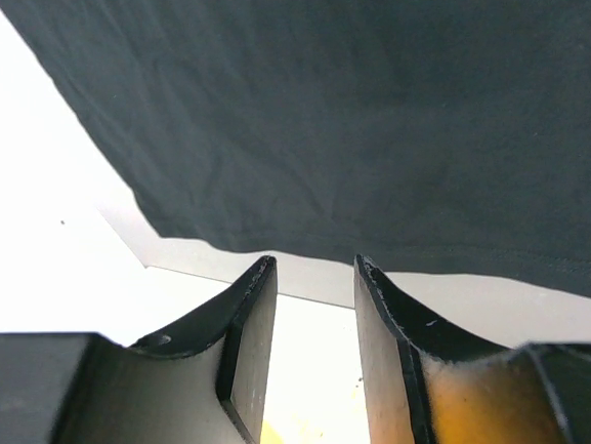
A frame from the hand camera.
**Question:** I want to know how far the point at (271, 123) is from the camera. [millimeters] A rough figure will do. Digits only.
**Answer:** 226

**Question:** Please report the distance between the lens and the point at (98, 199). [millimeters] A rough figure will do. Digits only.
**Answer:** 449

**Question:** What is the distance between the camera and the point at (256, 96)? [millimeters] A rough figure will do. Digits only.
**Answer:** 218

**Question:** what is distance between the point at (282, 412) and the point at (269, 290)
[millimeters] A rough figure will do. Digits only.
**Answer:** 264

